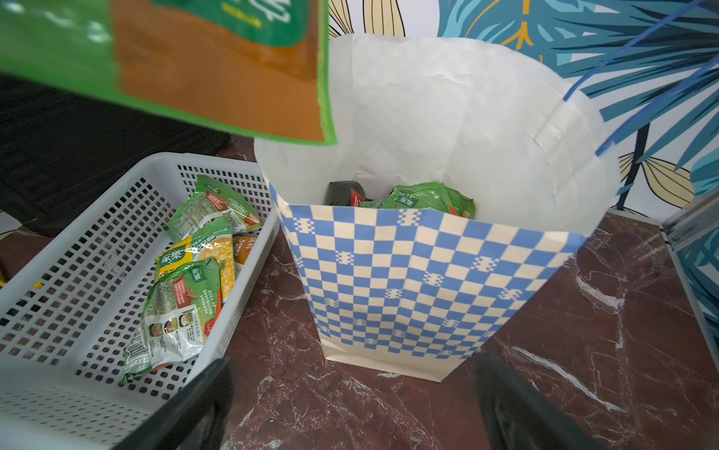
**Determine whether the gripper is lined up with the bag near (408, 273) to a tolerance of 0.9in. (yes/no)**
No

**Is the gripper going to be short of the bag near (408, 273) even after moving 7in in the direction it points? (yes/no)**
No

